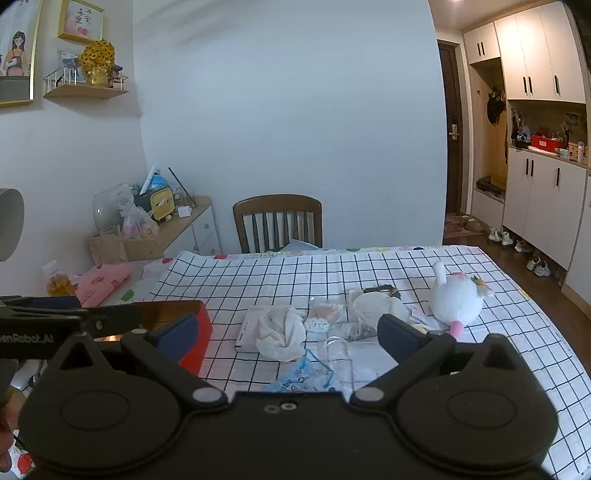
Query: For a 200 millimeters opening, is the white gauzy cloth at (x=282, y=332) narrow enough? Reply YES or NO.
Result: YES.
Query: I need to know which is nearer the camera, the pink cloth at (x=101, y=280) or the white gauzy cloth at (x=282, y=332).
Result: The white gauzy cloth.
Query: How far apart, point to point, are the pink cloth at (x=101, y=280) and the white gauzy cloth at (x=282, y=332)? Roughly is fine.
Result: 0.62 meters.
